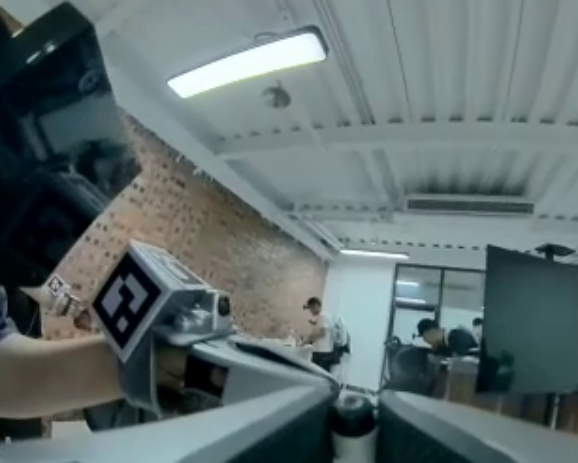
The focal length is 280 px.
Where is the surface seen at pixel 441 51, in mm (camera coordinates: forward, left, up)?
(1469, -913, 1180)

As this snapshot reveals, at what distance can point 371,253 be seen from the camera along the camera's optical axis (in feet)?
13.896

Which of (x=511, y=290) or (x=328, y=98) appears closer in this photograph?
(x=511, y=290)

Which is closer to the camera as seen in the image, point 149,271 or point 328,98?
point 149,271

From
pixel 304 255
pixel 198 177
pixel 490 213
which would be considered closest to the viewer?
pixel 490 213

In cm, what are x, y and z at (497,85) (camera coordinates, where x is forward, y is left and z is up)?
(151.0, -139.7, 106.1)

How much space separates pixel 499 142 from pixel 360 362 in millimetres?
3723

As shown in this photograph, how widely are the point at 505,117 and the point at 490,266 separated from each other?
1.445m

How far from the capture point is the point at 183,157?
2.817 meters

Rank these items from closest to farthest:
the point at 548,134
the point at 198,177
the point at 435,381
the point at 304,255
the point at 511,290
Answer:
the point at 511,290 → the point at 435,381 → the point at 548,134 → the point at 198,177 → the point at 304,255

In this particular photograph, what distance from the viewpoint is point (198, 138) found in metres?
2.947

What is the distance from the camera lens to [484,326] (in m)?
1.012

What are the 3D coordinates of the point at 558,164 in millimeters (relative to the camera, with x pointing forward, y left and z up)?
(1886, -2485, 683)

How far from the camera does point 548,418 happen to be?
0.990m

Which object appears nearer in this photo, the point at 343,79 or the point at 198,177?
the point at 343,79

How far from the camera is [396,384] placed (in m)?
1.216

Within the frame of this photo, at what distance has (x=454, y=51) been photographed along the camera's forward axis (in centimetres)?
143.1

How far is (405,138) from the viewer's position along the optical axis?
7.023 ft

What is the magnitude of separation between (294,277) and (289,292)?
0.281 meters

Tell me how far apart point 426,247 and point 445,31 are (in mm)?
3298

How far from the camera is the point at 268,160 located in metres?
3.424

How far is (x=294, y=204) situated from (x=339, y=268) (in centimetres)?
134.6

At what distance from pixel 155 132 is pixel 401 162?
2.398 m
